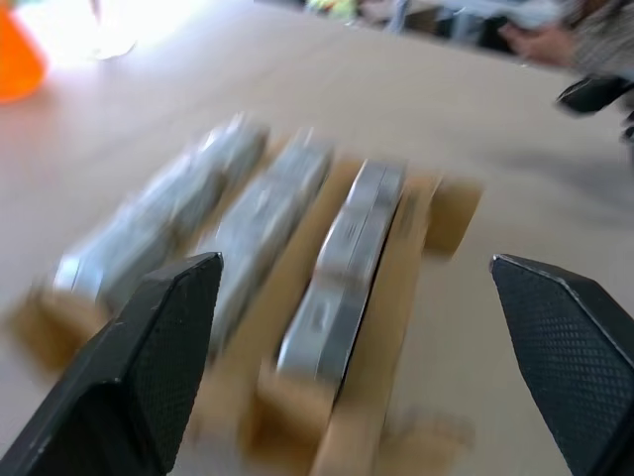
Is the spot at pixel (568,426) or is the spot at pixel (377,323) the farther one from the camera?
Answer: The spot at pixel (377,323).
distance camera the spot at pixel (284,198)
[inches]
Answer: 7.6 inches.
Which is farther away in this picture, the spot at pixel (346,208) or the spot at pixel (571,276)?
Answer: The spot at pixel (346,208).
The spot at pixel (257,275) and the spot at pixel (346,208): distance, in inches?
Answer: 2.3 inches.
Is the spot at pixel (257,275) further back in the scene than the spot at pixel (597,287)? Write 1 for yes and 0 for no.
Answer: 1
